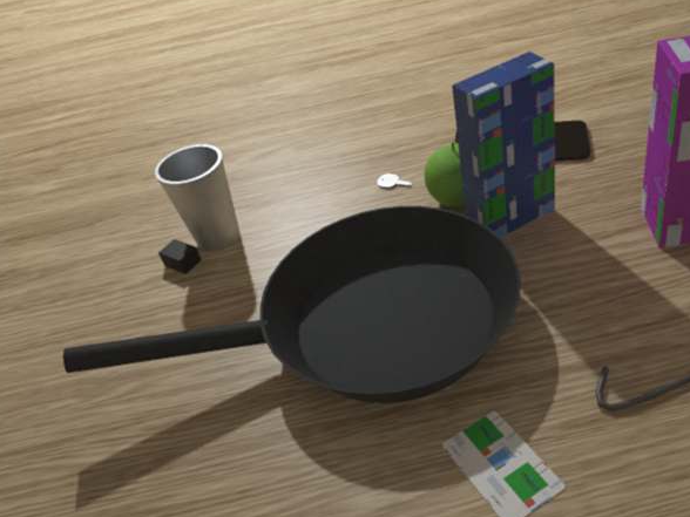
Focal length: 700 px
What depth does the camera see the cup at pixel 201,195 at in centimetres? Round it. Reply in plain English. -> The picture puts the cup at pixel 201,195 at a depth of 75 centimeters.
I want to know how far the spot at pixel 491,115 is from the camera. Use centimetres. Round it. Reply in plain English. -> From where the picture was taken, the spot at pixel 491,115 is about 63 centimeters away.
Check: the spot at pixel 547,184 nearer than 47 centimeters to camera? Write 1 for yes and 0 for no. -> 0
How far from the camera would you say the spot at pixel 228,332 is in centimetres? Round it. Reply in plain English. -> From the lens, the spot at pixel 228,332 is about 64 centimeters away.
